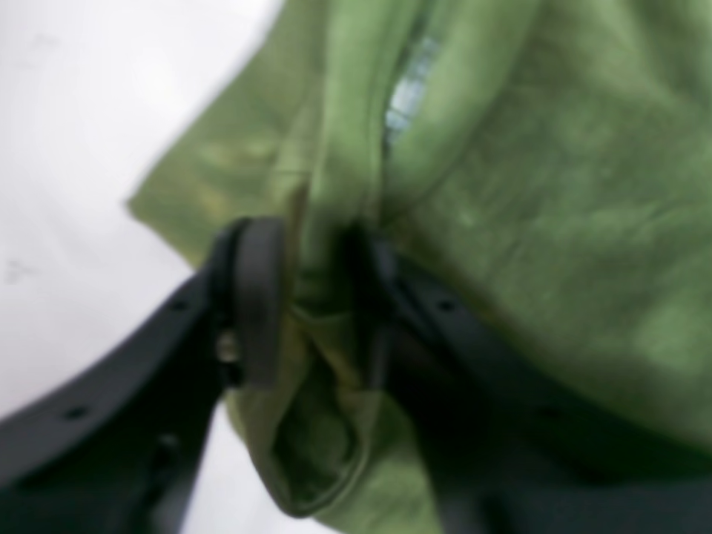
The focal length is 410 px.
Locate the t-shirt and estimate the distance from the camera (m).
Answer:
(580, 186), 0.114 m

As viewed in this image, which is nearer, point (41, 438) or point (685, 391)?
point (41, 438)

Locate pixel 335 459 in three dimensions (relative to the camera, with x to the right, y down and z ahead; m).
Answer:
(-0.006, 0.051, 0.107)

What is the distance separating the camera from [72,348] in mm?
169

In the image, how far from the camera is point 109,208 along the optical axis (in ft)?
0.556

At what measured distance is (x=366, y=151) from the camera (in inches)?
4.55

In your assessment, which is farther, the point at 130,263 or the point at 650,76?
the point at 130,263

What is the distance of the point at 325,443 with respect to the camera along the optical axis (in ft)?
0.353

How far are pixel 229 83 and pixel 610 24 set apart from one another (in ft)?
0.391

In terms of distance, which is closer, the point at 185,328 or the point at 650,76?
the point at 185,328

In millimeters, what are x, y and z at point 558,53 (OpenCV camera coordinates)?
(55, -58, 117)

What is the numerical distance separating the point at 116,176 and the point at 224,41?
7.4 cm

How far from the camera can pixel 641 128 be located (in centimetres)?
11.2

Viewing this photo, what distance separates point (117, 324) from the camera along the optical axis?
0.164m

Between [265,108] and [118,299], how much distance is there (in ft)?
0.335

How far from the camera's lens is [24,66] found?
7.44 inches

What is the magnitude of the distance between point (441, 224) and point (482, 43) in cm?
5.1

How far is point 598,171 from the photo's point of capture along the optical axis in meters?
0.114
